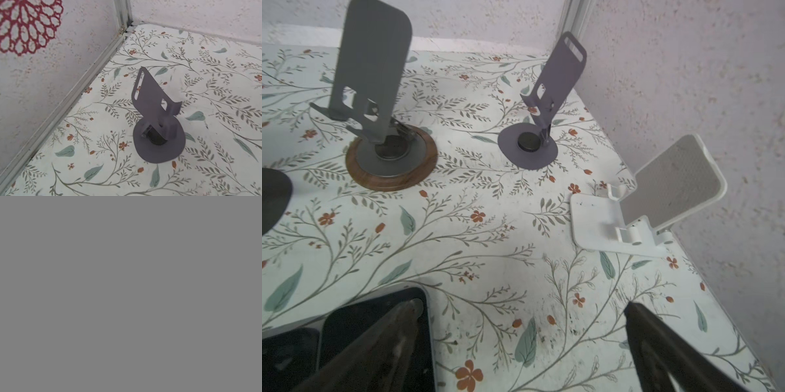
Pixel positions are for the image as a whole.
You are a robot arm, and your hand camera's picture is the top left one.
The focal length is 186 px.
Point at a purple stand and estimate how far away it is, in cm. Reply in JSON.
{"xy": [155, 120], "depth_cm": 23.7}
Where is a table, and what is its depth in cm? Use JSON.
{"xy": [261, 172], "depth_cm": 25.3}
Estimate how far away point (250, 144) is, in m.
0.277
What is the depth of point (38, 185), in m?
0.285
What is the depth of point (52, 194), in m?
0.275
